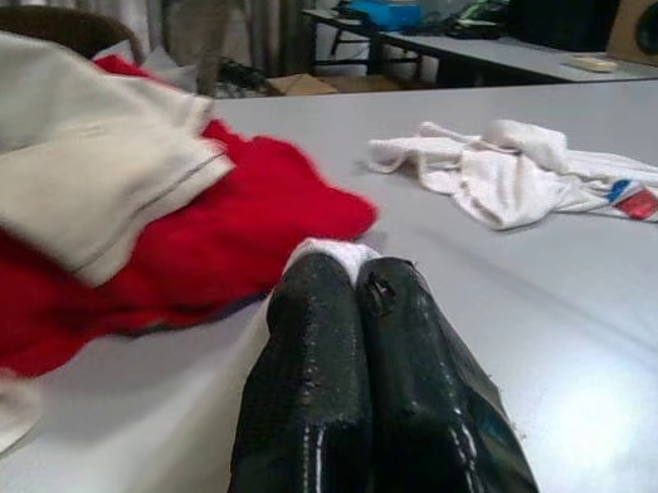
**For the surface at (23, 470) and the surface at (366, 258), how much farther from the camera is the first? Roughly is fine.**
118 millimetres

**Compute the norm of the vector from the surface at (121, 460) to the surface at (19, 66). Roughly is fine.**
204 millimetres

**Say whether the surface at (121, 460) is located less than 300 millimetres from the camera that shot this.**
Yep

**Say the depth of the surface at (209, 165). Roughly is fine.**
284 millimetres

**Need depth of the surface at (19, 66) from the camera. Roughly is fine.**
257 millimetres

